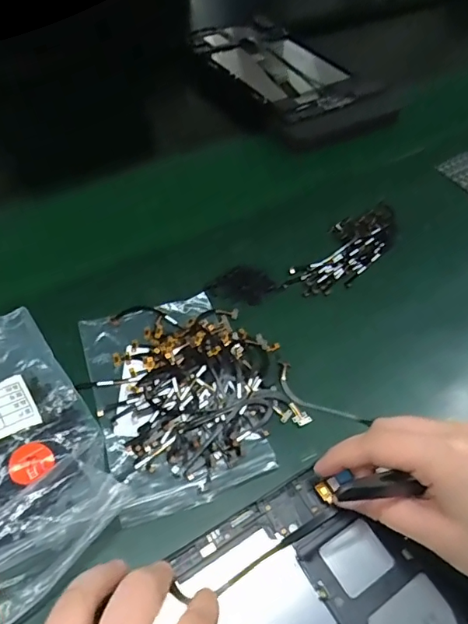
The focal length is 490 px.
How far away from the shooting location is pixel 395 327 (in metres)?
0.397

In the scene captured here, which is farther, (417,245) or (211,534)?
(417,245)

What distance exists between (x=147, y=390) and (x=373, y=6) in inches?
52.49

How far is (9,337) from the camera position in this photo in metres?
0.345

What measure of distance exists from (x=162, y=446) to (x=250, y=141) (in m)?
0.365

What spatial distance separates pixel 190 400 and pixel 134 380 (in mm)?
41

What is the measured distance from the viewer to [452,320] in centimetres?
40.7

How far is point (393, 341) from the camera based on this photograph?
38.9cm

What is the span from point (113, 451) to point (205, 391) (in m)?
0.069

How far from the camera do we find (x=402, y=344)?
388 millimetres

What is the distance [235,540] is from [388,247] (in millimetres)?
289

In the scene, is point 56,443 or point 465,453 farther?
point 56,443

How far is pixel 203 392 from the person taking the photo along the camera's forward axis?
33.1 cm

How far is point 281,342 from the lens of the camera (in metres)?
0.370

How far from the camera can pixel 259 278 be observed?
40.6cm

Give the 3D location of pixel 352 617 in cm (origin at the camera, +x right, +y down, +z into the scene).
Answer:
(5.8, 14.9, 24.1)

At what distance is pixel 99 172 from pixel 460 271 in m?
0.581

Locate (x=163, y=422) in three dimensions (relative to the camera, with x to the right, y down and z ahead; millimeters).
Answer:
(-45, 71, 316)

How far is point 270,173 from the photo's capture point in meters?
0.511

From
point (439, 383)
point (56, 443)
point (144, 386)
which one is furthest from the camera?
point (439, 383)

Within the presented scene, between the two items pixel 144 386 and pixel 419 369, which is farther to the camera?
pixel 419 369

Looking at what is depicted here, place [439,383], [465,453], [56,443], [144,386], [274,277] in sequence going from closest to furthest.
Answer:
[465,453]
[56,443]
[144,386]
[439,383]
[274,277]

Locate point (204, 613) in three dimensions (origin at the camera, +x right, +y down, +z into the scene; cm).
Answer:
(-1.3, 12.8, 21.0)
